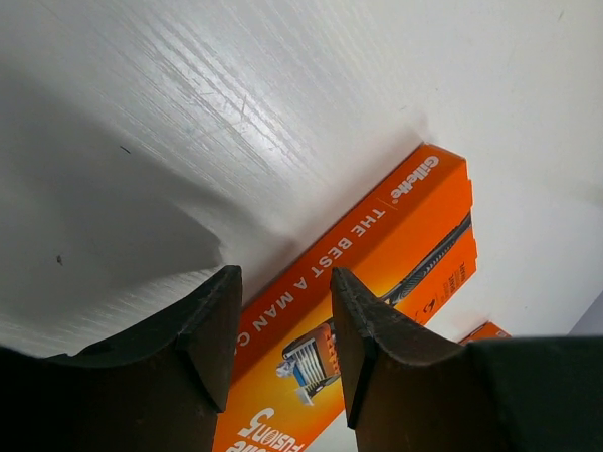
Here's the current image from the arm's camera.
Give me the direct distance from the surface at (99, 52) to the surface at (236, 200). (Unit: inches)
2.4 inches
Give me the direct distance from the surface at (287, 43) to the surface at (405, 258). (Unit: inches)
4.3 inches
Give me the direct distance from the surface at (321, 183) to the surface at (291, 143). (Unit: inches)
1.0 inches
